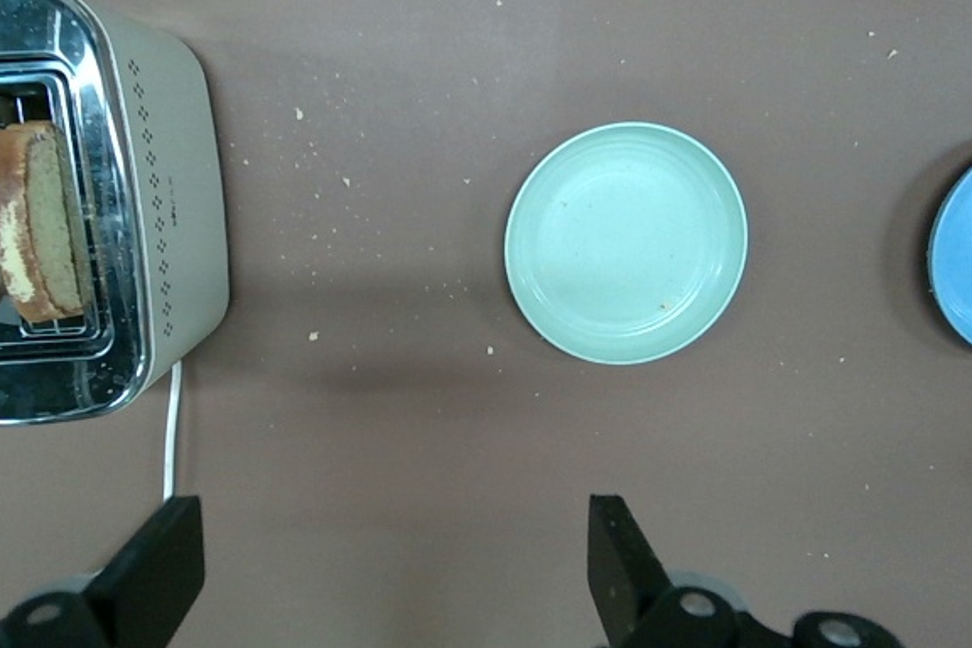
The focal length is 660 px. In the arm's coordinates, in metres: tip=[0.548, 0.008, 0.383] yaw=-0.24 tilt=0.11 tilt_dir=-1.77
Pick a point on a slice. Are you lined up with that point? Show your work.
Slice: at (22, 154)
Where the gripper would land: (424, 244)
Gap right in the image ≈ -0.187 m
Gap up in the image ≈ 0.087 m
Image right, in the arm's axes = (cos(yaw), sin(yaw)) = (cos(-0.24), sin(-0.24)) = (0.971, -0.238)
Image up, in the arm's axes = (-sin(yaw), cos(yaw)) = (0.238, 0.971)
Move = gap right × image right + gap up × image up = -0.187 × (0.971, -0.238) + 0.087 × (0.238, 0.971) = (-0.161, 0.129) m
Target = tip + move = (0.548, 0.008) + (-0.161, 0.129) = (0.387, 0.137) m
Length of the move = √((-0.161)² + 0.129²) = 0.206 m
Lined up (within 0.02 m)? 0.206 ≥ 0.02, so no
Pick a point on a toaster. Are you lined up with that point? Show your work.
Toaster: at (0, 51)
Where the gripper would land: (424, 244)
Gap right in the image ≈ -0.214 m
Gap up in the image ≈ 0.140 m
Image right, in the arm's axes = (cos(yaw), sin(yaw)) = (cos(-0.24), sin(-0.24)) = (0.971, -0.238)
Image up, in the arm's axes = (-sin(yaw), cos(yaw)) = (0.238, 0.971)
Move = gap right × image right + gap up × image up = -0.214 × (0.971, -0.238) + 0.140 × (0.238, 0.971) = (-0.174, 0.187) m
Target = tip + move = (0.548, 0.008) + (-0.174, 0.187) = (0.374, 0.195) m
Length of the move = √((-0.174)² + 0.187²) = 0.255 m
Lined up (within 0.02 m)? 0.255 ≥ 0.02, so no
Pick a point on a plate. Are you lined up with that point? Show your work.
Plate: at (626, 233)
Where the gripper would land: (424, 244)
Gap right in the image ≈ 0.169 m
Gap up in the image ≈ 0.005 m
Image right, in the arm's axes = (cos(yaw), sin(yaw)) = (cos(-0.24), sin(-0.24)) = (0.971, -0.238)
Image up, in the arm's axes = (-sin(yaw), cos(yaw)) = (0.238, 0.971)
Move = gap right × image right + gap up × image up = 0.169 × (0.971, -0.238) + 0.005 × (0.238, 0.971) = (0.165, -0.035) m
Target = tip + move = (0.548, 0.008) + (0.165, -0.035) = (0.713, -0.027) m
Length of the move = √(0.165² + (-0.035)²) = 0.169 m
Lined up (within 0.02 m)? 0.169 ≥ 0.02, so no
